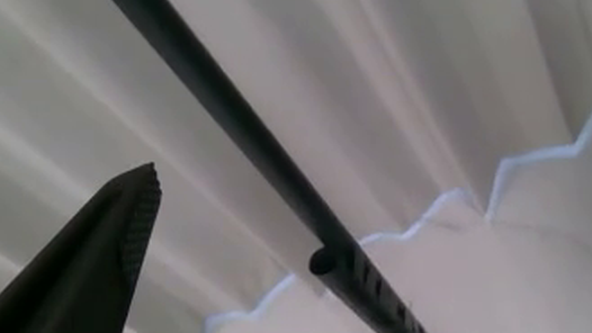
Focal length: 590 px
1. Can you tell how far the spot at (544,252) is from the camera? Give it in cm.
114.1 cm
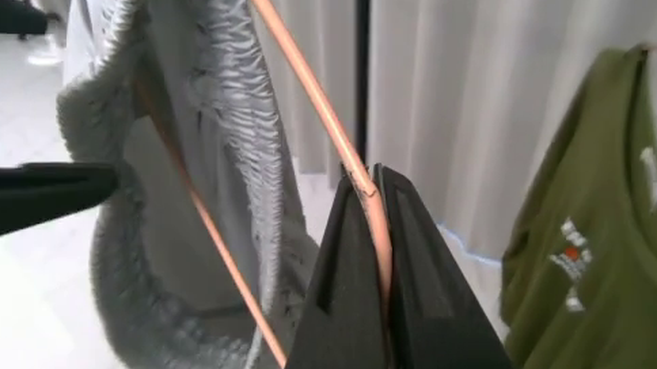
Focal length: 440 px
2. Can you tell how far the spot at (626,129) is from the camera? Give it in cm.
45.4 cm
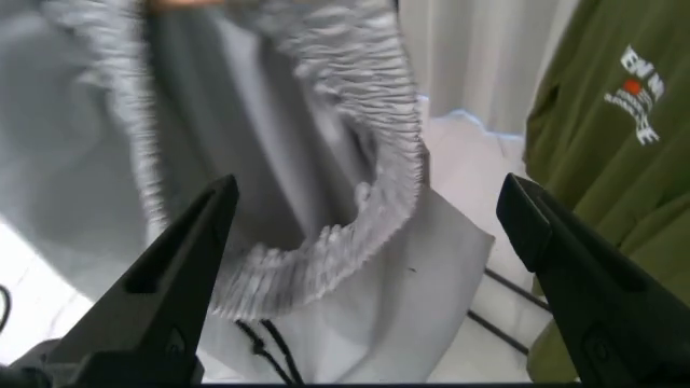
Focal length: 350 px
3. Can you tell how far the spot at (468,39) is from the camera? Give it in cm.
121.7 cm
